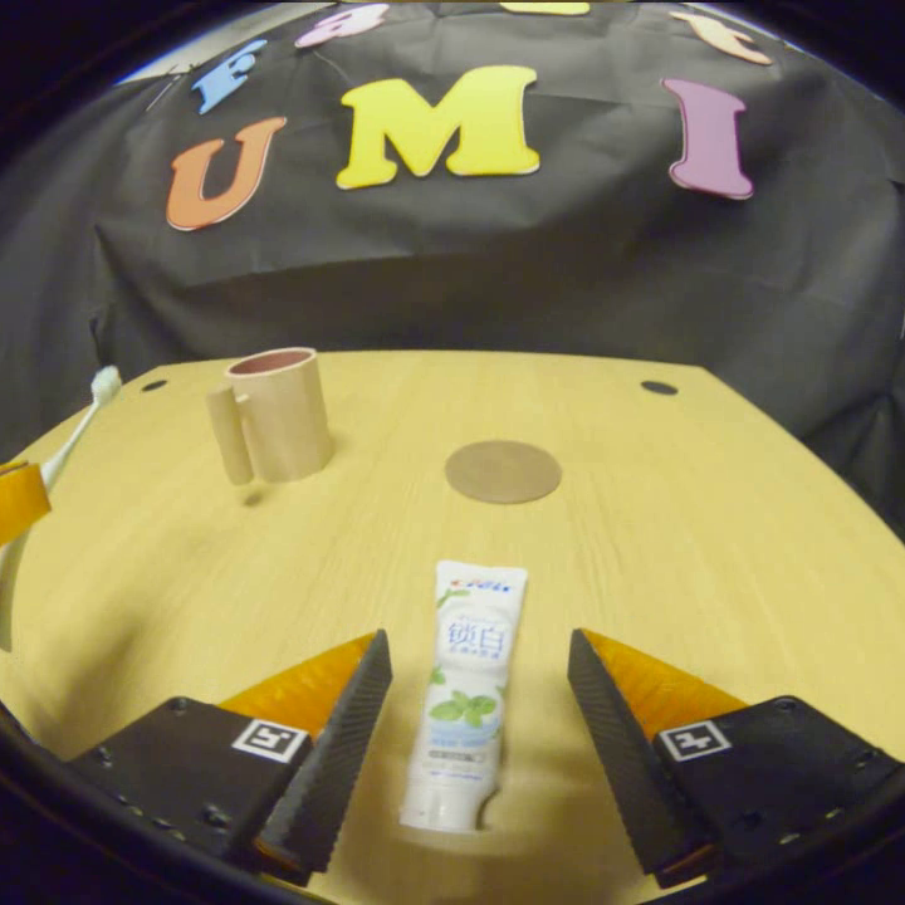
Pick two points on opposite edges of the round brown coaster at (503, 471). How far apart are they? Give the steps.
Real size ≈ 9.1 cm
Edges: (445, 472), (562, 472)
Size in the image = 562 − 445 = 117 px
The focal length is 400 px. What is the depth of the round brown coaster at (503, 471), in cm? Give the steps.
Distance from the camera = focal length × real size / size in the image = 400 × 9.1 / 117 = 31.1 cm
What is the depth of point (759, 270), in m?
0.47
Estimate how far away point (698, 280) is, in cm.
51.8
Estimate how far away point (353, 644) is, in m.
0.13
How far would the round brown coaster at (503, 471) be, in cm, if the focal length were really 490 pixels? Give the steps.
Distance from the camera = focal length × real size / size in the image = 490 × 9.1 / 117 = 38.1 cm
